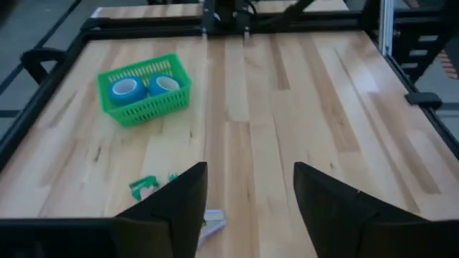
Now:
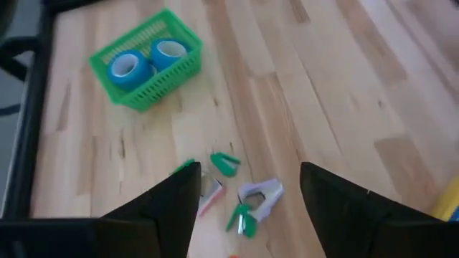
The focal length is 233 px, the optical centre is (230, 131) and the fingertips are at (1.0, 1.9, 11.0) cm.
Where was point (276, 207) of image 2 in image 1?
[215, 236]
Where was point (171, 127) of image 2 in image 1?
[146, 146]
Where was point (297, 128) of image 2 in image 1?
[254, 171]
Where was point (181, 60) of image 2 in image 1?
[171, 92]
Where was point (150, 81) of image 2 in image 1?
[140, 102]
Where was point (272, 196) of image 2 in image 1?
[213, 225]
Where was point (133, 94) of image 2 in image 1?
[122, 109]
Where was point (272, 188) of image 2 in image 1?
[215, 218]
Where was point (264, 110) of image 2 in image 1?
[230, 149]
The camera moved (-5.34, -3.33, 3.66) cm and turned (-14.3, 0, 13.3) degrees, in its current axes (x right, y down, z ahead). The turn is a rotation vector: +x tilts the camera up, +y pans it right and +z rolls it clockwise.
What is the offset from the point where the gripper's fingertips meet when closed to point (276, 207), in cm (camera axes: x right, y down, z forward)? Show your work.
Match in image 1: (215, 236)
Lens distortion: small
Without the rotation = (215, 236) rotated by (14.3, 0, -13.3) degrees = (232, 173)
Parallax in x = 232 - 276 = -44 px
Pixels from centre = 232 - 230 = 2 px
Depth = (focal length × move right - pixels from centre × move ahead) / parallax = (233 × (-5.34) - 2 × 3.66) / (-44) = (-1244.22 - 7.32) / (-44) = -1251.54 / (-44) = 28.4 cm
Right of the camera = (x - centre x) × depth / focal length = (276 - 230) × 28.4 / 233 = 5.6 cm
Down from the camera = (y - centre y) × depth / focal length = (207 - 131) × 28.4 / 233 = 9.3 cm
From the fingertips = (right, down, depth) - fingertips = (5.6, 9.3, 28.4) - (1.0, 1.9, 11.0) = (4.6, 7.4, 17.4) cm
Between the fingers? no
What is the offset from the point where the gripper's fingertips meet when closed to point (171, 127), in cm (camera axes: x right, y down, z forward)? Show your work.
Match in image 1: (146, 146)
Lens distortion: small
Without the rotation = (146, 146) rotated by (14.3, 0, -13.3) degrees = (145, 107)
Parallax in x = 145 - 171 = -26 px
Pixels from centre = 145 - 230 = -85 px
Depth = (focal length × move right - pixels from centre × move ahead) / parallax = (233 × (-5.34) - (-85) × 3.66) / (-26) = (-1244.22 - (-311.1)) / (-26) = -933.12 / (-26) = 35.9 cm
Right of the camera ≈ -9.3 cm
Down from the camera ≈ -0.6 cm
From the fingertips = (right, down, depth) - fingertips = (-9.3, -0.6, 35.9) - (1.0, 1.9, 11.0) = (-10.3, -2.5, 24.9) cm
Between the fingers? no
